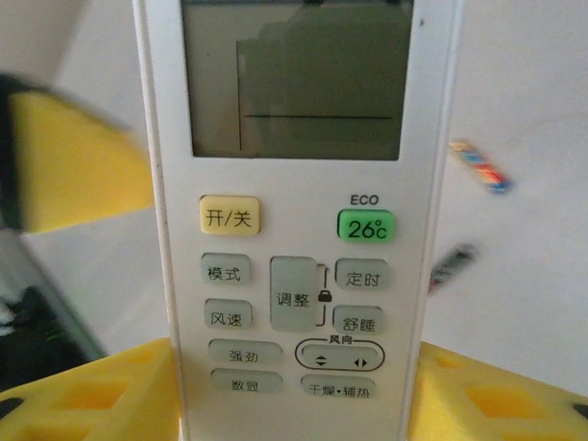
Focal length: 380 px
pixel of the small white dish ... No small white dish visible.
white remote control position in the image ... x=297, y=233
